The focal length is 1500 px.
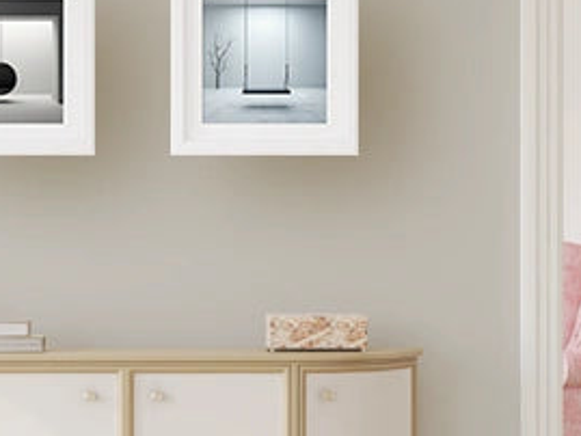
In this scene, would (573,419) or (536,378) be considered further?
(573,419)

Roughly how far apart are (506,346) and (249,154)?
38.1 inches

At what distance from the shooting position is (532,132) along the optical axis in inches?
177

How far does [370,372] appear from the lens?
4.16m

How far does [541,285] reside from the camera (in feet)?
14.7

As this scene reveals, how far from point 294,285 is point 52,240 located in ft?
2.37

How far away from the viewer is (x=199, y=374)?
4054 mm

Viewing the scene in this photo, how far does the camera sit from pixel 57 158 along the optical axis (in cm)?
437

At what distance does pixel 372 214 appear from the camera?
447cm

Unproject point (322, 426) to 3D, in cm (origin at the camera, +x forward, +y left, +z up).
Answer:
(409, -9, -56)

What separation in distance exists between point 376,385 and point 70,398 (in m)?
0.84

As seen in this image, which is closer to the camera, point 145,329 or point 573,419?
point 145,329

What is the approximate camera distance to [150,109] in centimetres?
440

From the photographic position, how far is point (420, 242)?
4484mm

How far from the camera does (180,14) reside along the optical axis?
4227 millimetres

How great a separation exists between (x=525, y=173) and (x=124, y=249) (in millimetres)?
1194

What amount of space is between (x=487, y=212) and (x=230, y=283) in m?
0.79

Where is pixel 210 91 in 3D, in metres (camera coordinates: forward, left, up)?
(4.26, 0.23, 0.36)

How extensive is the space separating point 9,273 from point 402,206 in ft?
3.85

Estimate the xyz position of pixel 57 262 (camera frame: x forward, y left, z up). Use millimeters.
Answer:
(4356, 681, -130)
